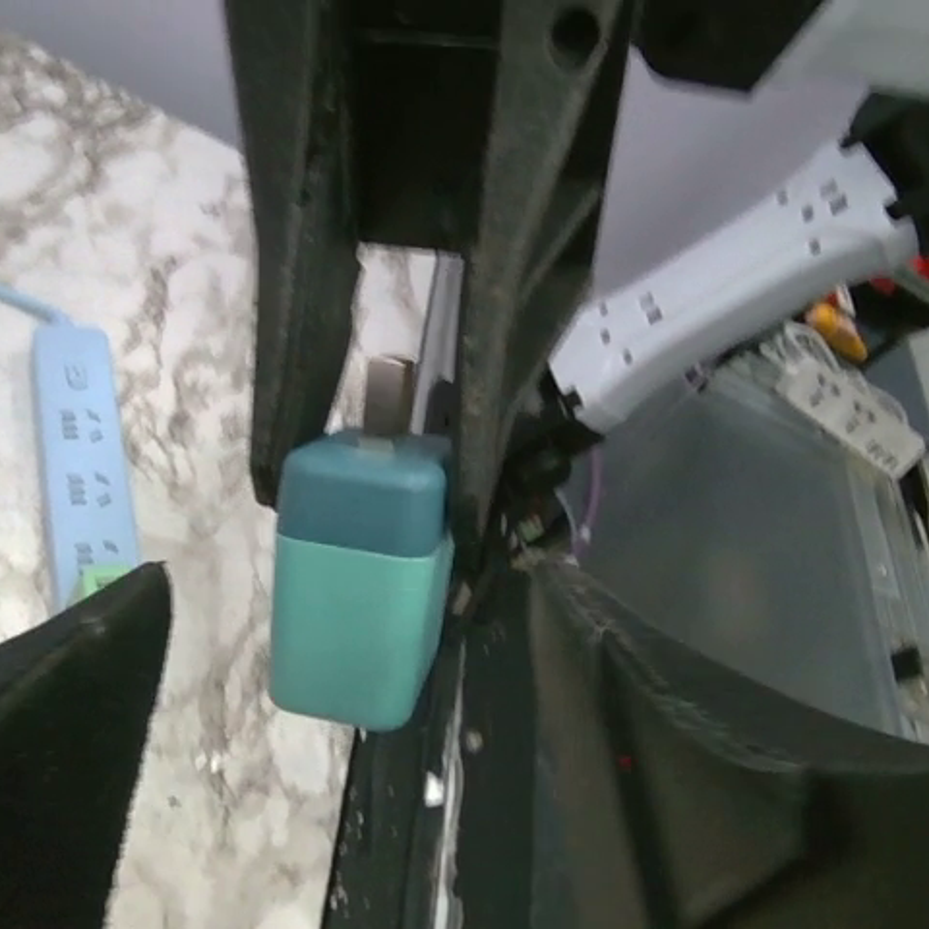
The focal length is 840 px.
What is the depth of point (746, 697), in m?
0.087
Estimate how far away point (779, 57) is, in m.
0.258
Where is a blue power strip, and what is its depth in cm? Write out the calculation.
Location: (78, 415)
Opposite edges: (41, 467), (124, 460)
Apparent size = √((124 − 41)² + (467 − 460)²) = 83 px
Actual size ≈ 4.5 cm
Depth = focal length × actual size ÷ apparent size = 840 × 4.5 ÷ 83 = 45.5 cm
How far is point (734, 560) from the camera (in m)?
0.739
